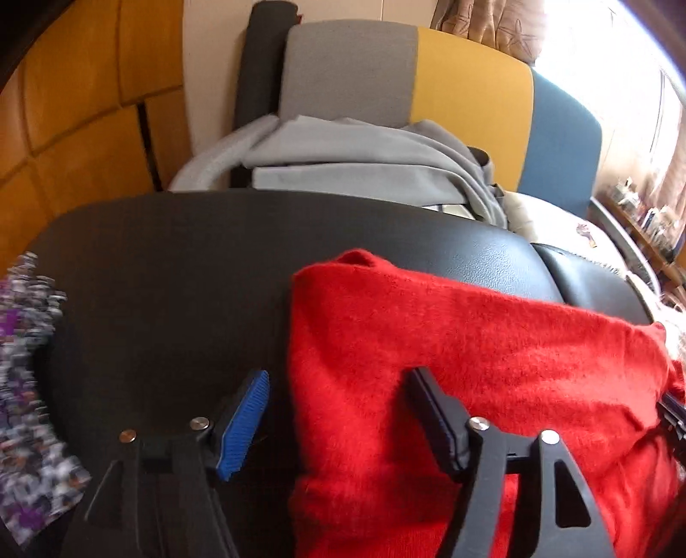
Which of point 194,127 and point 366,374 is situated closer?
point 366,374

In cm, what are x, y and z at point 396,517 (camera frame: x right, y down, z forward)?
(2.1, 7.9, 6.8)

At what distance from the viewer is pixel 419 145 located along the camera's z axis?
49.1 cm

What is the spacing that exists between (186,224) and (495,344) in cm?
29.8

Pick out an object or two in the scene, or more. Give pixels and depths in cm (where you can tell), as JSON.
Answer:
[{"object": "purple patterned cloth", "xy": [26, 386]}, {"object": "red sweater", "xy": [493, 344], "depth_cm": 11.4}, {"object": "black padded table", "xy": [172, 266], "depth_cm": 20.3}]

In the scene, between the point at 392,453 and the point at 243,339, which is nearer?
the point at 392,453

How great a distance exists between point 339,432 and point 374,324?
51 millimetres

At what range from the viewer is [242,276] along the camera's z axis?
196mm

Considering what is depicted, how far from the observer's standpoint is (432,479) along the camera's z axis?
79mm

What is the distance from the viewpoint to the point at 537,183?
603mm

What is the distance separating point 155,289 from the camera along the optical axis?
0.18 metres

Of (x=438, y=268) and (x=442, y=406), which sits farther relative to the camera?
(x=438, y=268)

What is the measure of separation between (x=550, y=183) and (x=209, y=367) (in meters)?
0.98

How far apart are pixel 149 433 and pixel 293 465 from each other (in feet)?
0.29

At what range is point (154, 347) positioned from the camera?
14.9 cm

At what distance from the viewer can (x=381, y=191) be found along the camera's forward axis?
0.45 metres

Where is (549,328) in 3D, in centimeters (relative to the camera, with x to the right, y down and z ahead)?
(12.4, 1.9, 11.7)

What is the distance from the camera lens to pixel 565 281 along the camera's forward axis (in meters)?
0.21
